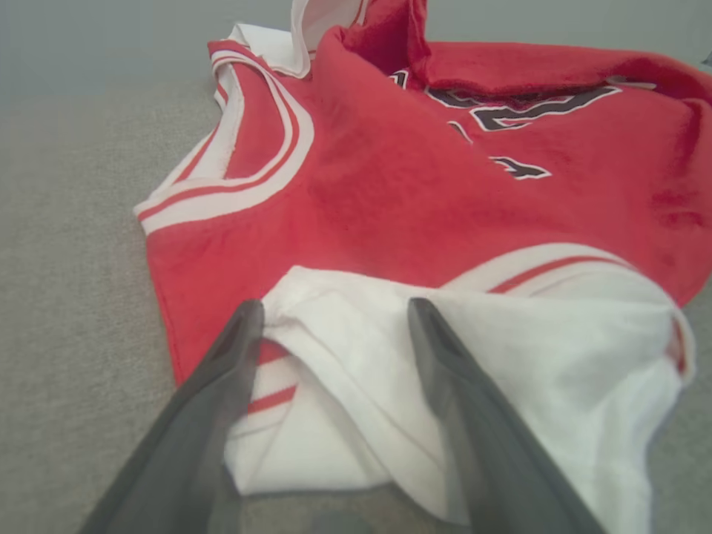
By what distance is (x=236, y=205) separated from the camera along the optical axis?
0.146 metres

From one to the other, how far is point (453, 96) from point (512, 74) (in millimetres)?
37

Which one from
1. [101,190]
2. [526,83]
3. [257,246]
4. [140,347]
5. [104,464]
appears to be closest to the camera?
[104,464]

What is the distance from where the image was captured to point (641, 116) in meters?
0.193

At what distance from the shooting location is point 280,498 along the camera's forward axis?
0.088 m

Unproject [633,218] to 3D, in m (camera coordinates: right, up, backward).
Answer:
(0.123, 0.022, -0.164)

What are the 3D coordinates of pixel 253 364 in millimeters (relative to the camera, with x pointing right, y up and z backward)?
(-26, -25, -90)

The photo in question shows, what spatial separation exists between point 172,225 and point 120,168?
65mm

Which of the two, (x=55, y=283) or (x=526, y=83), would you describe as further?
(x=526, y=83)

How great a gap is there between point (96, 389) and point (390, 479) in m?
0.085

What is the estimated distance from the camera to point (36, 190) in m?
0.152

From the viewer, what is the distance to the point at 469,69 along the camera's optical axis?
0.767ft

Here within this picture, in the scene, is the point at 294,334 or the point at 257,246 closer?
the point at 294,334

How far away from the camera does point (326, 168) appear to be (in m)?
0.157

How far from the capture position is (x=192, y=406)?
0.069m

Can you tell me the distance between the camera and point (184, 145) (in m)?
0.187

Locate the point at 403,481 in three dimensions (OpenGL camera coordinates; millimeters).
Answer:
(11, -52, -86)

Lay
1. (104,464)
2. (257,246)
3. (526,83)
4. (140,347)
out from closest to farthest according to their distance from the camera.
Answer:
1. (104,464)
2. (140,347)
3. (257,246)
4. (526,83)

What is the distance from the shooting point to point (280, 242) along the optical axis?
5.35 inches

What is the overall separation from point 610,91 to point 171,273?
245 millimetres

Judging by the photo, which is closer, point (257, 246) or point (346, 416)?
point (346, 416)

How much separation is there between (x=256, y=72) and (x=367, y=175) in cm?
11.6

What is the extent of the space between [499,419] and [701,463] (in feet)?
0.304
